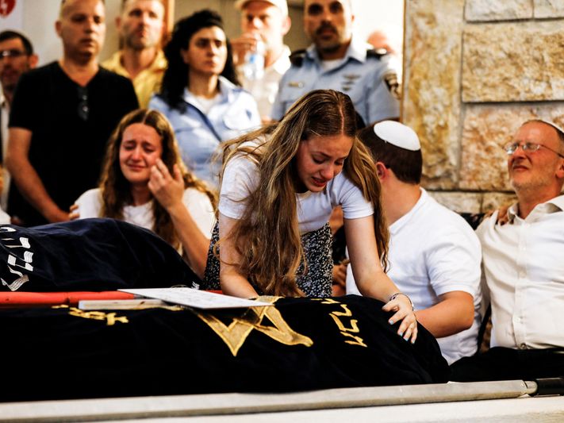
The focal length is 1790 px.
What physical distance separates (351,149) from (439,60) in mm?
2481

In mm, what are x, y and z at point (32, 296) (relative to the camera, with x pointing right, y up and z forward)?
(-532, -181, 3818)

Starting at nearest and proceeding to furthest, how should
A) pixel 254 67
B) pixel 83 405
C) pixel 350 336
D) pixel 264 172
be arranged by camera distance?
pixel 83 405 < pixel 350 336 < pixel 264 172 < pixel 254 67

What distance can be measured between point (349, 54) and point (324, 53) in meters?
0.16

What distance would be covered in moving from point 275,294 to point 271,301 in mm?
689

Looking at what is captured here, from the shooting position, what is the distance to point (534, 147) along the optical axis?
19.6 ft

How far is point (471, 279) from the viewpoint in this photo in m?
5.24

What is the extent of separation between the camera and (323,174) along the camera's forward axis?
432 centimetres

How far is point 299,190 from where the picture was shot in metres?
4.52

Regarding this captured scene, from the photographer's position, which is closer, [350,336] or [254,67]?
[350,336]

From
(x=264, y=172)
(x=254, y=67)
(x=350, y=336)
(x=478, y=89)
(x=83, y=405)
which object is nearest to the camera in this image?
(x=83, y=405)

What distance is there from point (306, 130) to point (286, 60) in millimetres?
4118

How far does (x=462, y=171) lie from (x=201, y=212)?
1.08m

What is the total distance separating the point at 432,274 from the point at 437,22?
6.22 ft

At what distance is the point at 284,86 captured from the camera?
7979 mm

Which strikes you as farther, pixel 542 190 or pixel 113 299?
pixel 542 190

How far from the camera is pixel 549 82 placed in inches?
262

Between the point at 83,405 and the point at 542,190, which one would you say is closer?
the point at 83,405

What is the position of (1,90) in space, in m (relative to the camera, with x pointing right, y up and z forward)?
(-1.43, 0.62, 9.15)

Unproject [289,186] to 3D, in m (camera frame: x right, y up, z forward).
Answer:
(0.02, 0.06, 4.34)

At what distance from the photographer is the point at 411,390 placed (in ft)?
11.5

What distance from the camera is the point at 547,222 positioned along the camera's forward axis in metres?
5.75

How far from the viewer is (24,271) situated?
4.00m
